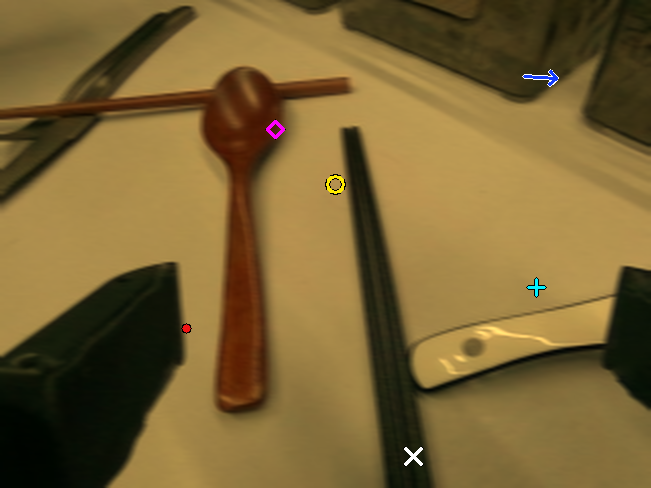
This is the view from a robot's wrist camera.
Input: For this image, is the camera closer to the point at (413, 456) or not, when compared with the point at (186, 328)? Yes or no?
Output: Yes.
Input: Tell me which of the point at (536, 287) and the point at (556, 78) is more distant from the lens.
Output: point at (556, 78)
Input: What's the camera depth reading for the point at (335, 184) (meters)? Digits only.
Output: 0.200
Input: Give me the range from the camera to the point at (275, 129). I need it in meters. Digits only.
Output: 0.217
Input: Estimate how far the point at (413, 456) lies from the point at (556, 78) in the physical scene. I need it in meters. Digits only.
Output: 0.200
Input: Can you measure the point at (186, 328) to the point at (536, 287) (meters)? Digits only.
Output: 0.125
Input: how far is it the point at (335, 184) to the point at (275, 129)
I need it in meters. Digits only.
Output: 0.044
